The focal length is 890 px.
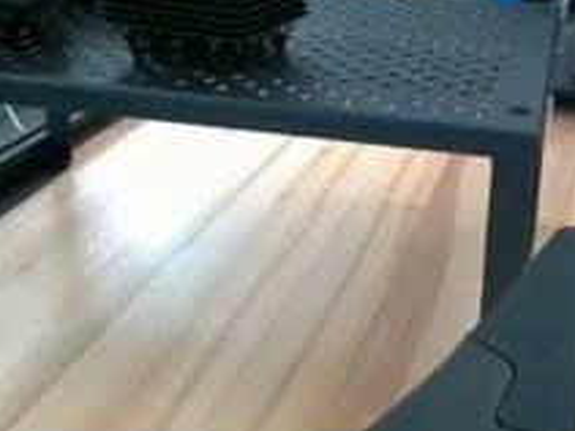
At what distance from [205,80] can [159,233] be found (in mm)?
211

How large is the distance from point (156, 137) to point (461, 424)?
24.94 inches

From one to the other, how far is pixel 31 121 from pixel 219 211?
0.475 ft

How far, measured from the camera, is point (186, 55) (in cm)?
37.6

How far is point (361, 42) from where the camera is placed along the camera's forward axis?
40.9cm

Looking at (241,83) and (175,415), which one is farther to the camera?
(175,415)

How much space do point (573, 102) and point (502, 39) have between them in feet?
1.16

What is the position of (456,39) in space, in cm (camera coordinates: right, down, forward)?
(8.0, -8.4, 41.5)

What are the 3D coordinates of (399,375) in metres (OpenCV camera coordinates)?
(0.052, 0.073, 0.414)

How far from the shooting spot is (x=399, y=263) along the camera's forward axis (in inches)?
19.98

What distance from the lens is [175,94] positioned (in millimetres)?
340

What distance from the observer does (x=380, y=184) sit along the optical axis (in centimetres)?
60.6

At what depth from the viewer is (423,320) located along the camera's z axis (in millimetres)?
454

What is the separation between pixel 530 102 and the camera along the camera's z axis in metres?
0.33

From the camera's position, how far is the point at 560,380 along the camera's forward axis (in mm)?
66

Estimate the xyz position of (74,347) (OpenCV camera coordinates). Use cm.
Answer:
(-9.2, 5.9, 45.2)

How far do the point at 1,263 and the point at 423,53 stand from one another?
0.26 m

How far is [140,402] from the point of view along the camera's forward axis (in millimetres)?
411

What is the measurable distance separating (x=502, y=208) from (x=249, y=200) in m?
0.29
